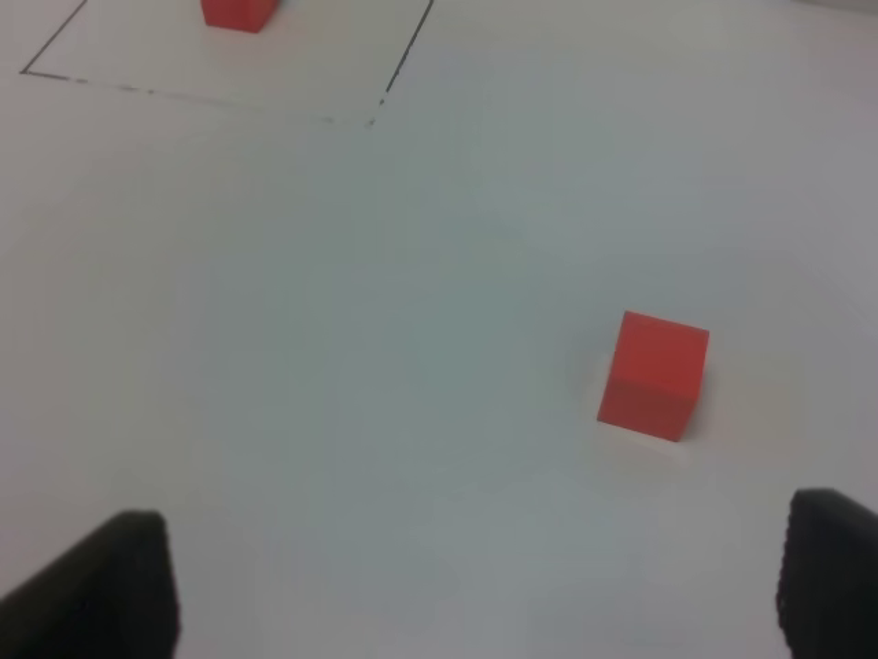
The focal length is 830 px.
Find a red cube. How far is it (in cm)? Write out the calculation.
Pixel: (653, 374)
Edges: (641, 433), (670, 321)
Span in the image = sqrt((670 - 641)**2 + (433 - 321)**2) = 116 px
True span ~ 5.6 cm
Depth = focal length * true span / span in the image = 830 * 5.6 / 116 = 40.1 cm
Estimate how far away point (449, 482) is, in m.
0.396
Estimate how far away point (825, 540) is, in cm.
10.6
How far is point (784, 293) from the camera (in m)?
0.474
